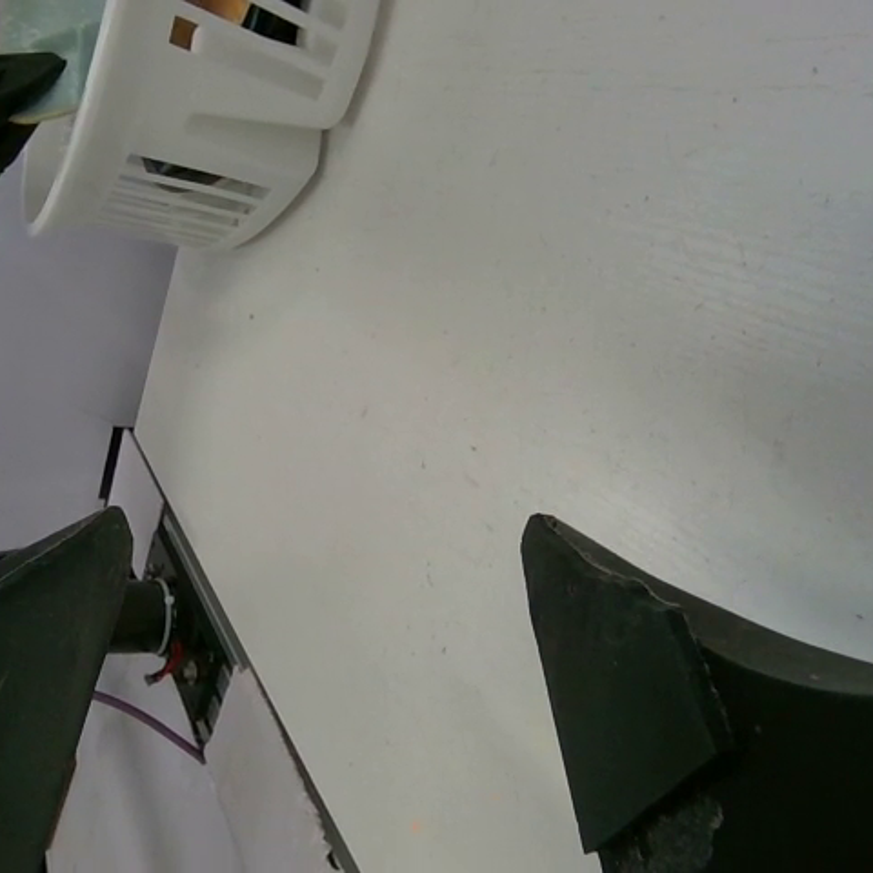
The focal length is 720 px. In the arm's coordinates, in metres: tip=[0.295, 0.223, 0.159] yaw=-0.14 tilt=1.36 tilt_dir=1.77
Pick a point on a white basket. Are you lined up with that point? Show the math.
White basket: at (191, 144)
Going straight down, the gripper lands at: (715, 572)
Gap right in the image ≈ -0.236 m
Gap up in the image ≈ 0.276 m
Image right, in the arm's axes = (cos(yaw), sin(yaw)) = (cos(-0.14), sin(-0.14)) = (0.990, -0.140)
Image up, in the arm's axes = (-sin(yaw), cos(yaw)) = (0.140, 0.990)
Move = gap right × image right + gap up × image up = -0.236 × (0.990, -0.140) + 0.276 × (0.140, 0.990) = (-0.195, 0.306) m
Target = tip + move = (0.295, 0.223) + (-0.195, 0.306) = (0.100, 0.529) m
Length of the move = √((-0.195)² + 0.306²) = 0.363 m
Lined up (within 0.02 m)? 0.363 ≥ 0.02, so no
